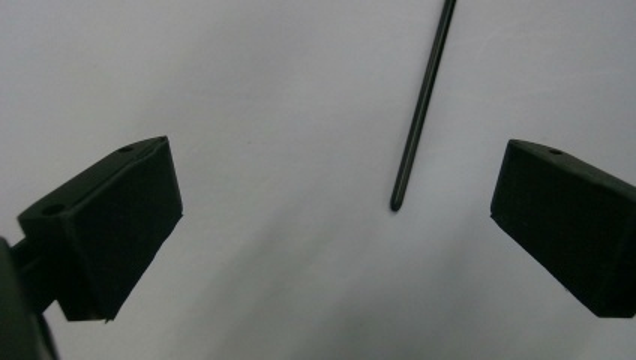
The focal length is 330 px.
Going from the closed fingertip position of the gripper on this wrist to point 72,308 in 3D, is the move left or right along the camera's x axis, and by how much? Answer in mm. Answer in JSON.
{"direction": "left", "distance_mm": 51}

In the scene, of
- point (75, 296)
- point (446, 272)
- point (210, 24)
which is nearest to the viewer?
point (75, 296)

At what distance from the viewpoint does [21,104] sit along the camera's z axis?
0.178 m

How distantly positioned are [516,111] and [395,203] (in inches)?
2.97

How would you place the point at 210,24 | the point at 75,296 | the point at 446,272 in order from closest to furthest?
the point at 75,296 → the point at 446,272 → the point at 210,24

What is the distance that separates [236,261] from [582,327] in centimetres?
15.9

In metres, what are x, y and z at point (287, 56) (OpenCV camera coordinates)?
(-0.016, -0.065, 0.172)

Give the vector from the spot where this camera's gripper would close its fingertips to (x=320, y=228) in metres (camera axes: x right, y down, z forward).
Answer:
(-0.004, 0.028, 0.049)

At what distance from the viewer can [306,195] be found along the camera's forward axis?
0.525ft

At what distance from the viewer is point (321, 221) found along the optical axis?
157mm

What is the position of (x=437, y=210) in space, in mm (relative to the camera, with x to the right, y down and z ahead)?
(56, 14, 154)

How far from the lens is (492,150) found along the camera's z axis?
6.17 inches

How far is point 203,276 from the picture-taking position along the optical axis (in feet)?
0.516

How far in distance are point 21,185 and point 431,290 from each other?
216mm

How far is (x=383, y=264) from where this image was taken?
0.500 ft

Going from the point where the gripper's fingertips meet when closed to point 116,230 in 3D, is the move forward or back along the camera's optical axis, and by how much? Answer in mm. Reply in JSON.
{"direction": "back", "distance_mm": 41}

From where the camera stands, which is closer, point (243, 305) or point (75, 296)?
point (75, 296)

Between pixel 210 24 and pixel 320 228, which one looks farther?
pixel 210 24

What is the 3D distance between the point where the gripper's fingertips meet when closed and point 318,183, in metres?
0.053

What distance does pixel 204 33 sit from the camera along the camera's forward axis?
17.7 cm

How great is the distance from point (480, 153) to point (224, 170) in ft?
0.415

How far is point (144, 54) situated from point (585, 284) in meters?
0.208

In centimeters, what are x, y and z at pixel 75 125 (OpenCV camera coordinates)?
(-13.1, -3.0, 17.4)

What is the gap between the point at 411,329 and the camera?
147 millimetres

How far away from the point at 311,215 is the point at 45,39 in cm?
18.1

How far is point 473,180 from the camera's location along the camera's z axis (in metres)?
0.155

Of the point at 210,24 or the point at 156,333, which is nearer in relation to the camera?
the point at 156,333
